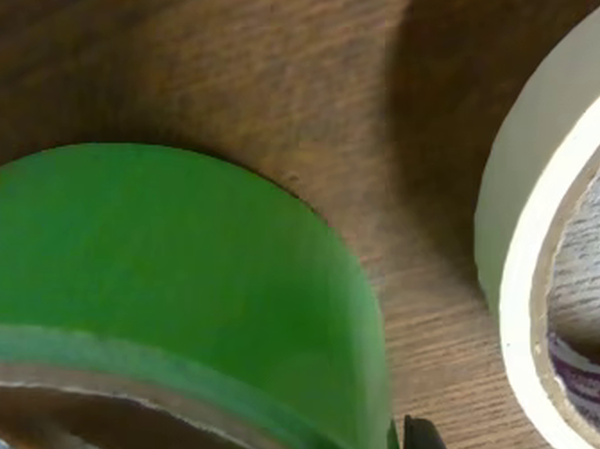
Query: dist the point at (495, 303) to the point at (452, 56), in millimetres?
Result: It's about 38 millimetres.
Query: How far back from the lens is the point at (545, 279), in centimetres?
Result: Maybe 7.6 centimetres.
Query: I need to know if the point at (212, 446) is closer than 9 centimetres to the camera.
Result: No
